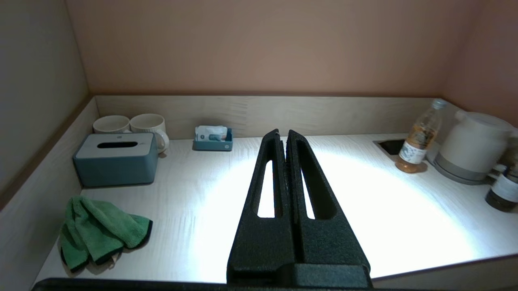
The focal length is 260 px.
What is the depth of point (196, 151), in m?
0.797
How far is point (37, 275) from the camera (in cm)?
44.8
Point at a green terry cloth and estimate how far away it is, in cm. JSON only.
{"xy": [101, 230], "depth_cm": 48.4}
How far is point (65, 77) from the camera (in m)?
0.581
